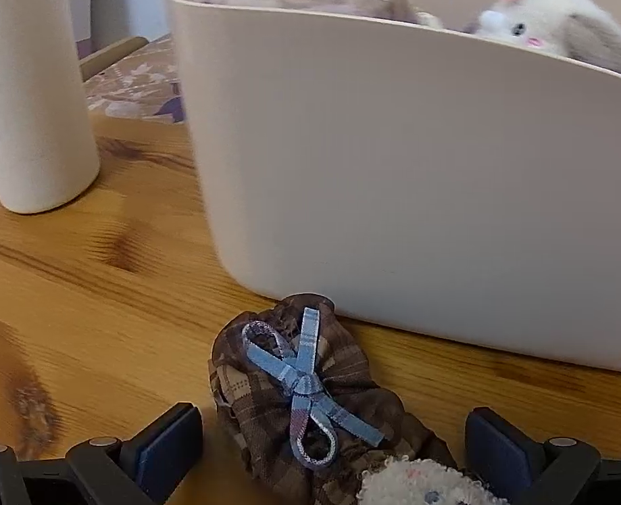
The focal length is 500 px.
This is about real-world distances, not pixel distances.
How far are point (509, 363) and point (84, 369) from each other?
160 mm

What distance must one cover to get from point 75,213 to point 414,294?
0.181m

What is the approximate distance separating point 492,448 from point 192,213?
0.584 feet

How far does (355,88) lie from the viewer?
11.1 cm

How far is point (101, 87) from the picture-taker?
365 mm

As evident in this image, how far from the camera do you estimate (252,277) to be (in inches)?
7.19

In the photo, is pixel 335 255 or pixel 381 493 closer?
pixel 381 493

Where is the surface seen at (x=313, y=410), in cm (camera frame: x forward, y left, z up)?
(12.2, -0.1, -3.9)

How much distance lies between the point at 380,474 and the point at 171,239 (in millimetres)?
153

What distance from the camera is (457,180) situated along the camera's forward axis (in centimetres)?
12.1

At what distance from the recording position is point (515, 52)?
93 millimetres

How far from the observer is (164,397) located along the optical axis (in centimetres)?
16.6

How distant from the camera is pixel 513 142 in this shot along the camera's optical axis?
0.355ft

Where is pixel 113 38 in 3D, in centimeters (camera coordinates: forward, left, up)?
(54.1, 23.8, 26.2)

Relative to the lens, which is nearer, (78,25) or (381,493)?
(381,493)

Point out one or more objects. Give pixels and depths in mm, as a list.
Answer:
- beige bin (506, 232): 128 mm
- cream thermos bottle (12, 36): 180 mm
- brown plaid plush toy (309, 421): 122 mm

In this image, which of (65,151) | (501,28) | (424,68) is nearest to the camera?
(424,68)

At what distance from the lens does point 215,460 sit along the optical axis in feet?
0.486
